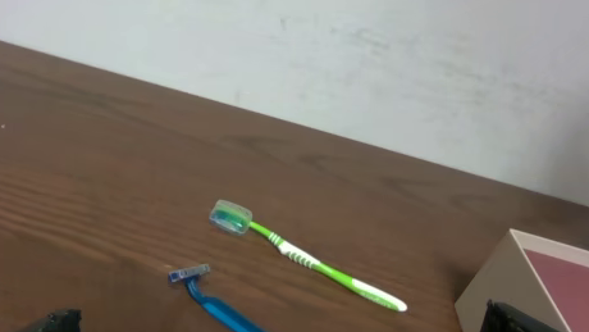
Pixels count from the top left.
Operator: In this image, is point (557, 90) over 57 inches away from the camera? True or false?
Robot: False
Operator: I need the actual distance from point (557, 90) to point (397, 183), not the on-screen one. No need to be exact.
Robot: Roughly 10 inches
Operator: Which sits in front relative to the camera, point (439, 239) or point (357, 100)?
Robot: Point (439, 239)
